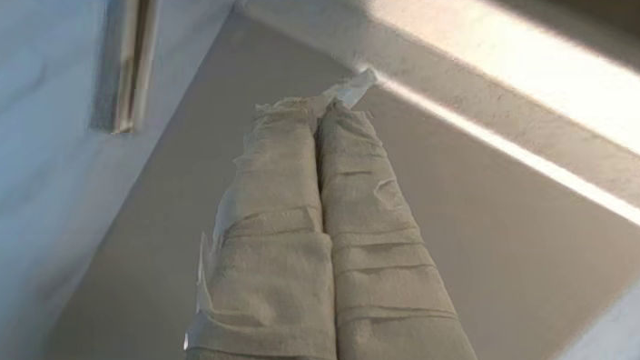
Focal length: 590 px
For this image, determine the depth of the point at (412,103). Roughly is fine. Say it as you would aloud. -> Fifty-one centimetres.
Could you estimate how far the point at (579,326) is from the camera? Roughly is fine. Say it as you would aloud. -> Fifty-three centimetres.
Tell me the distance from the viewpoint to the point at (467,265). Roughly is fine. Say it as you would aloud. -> Fifty-one centimetres.
